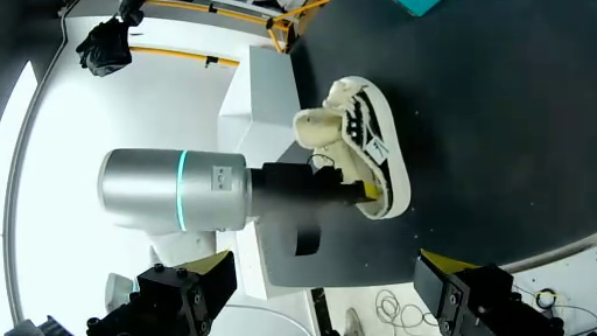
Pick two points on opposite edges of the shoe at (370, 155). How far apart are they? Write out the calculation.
True size ≈ 20.0 cm
Edges: (325, 102), (409, 201)
Size in pixels = sqrt((409 - 325)^2 + (201 - 102)^2) = 130 px
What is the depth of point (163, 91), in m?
1.630
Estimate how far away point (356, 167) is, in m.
0.389
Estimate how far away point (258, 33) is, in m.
2.117
